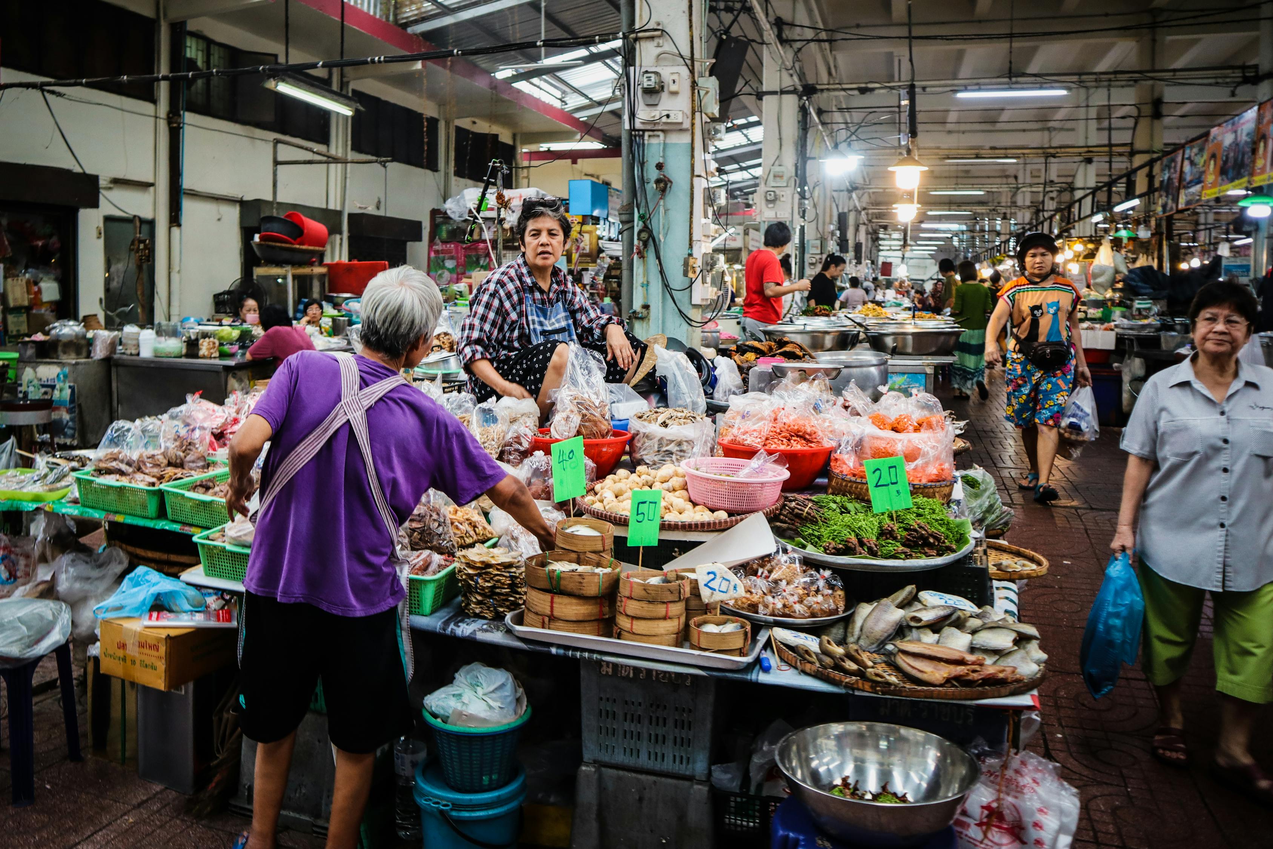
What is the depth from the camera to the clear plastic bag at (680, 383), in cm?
482.0
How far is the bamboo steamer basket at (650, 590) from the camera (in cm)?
258.6
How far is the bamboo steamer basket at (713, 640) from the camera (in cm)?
254.3
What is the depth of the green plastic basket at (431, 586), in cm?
288.3
